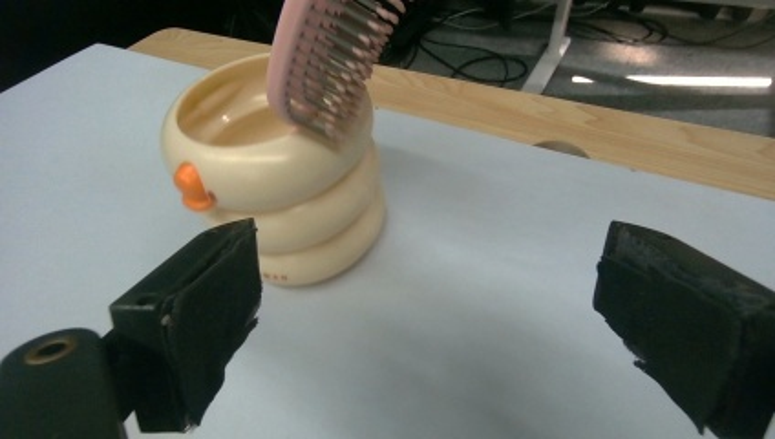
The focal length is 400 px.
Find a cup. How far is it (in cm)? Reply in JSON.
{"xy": [275, 192], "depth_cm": 16.9}
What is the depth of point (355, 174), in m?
0.196
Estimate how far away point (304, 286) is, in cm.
23.2
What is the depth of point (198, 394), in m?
0.067
